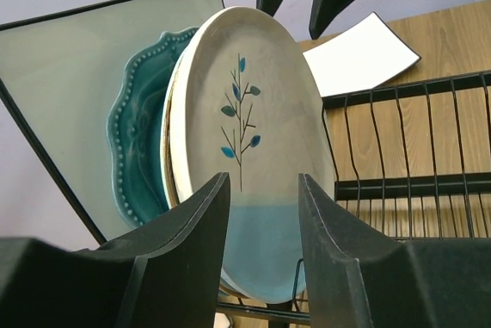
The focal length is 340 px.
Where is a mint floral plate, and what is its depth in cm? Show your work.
Pixel: (245, 108)
Edge pixels: (224, 9), (276, 302)
Size in the image = √((276 - 224)² + (302 - 9)²) = 298 px
Physical size ≈ 18.8 cm
Distance = focal length · physical size / size in the image = 340 · 18.8 / 298 = 21.4 cm
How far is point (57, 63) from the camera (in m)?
0.18
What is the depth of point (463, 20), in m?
0.67
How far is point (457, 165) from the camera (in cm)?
49.5
